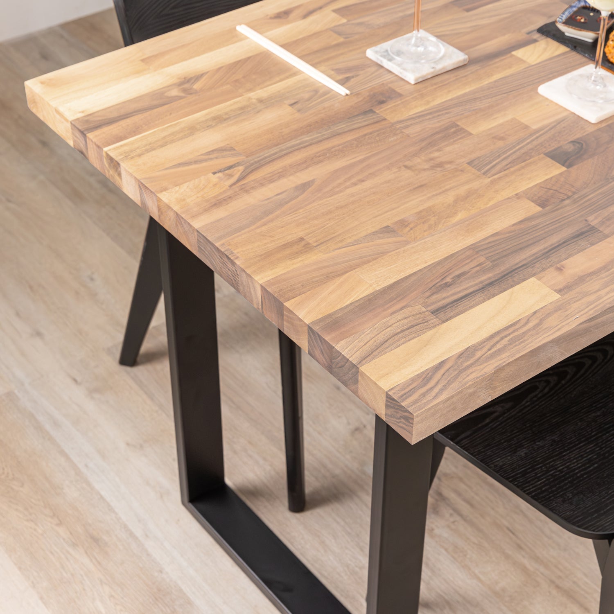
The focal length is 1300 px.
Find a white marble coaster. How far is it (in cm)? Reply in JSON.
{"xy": [417, 67], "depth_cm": 176.3}
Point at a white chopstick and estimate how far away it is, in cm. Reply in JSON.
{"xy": [292, 59], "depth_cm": 178.8}
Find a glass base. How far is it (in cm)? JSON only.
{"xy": [417, 48], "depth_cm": 179.2}
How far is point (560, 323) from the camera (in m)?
1.408
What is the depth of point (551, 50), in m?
1.820
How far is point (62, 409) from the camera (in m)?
2.346
